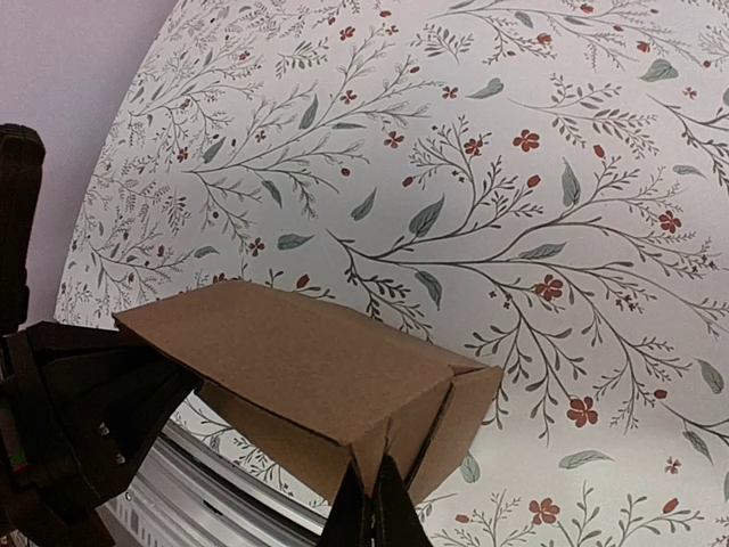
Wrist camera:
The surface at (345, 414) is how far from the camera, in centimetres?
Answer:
7.6 centimetres
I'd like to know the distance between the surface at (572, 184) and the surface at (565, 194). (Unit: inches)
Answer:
0.3 inches
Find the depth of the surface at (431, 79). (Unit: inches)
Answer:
10.4 inches
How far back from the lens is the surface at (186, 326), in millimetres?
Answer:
111 millimetres
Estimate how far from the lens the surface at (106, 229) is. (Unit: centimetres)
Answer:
41.0 centimetres
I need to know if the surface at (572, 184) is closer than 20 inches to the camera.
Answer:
yes
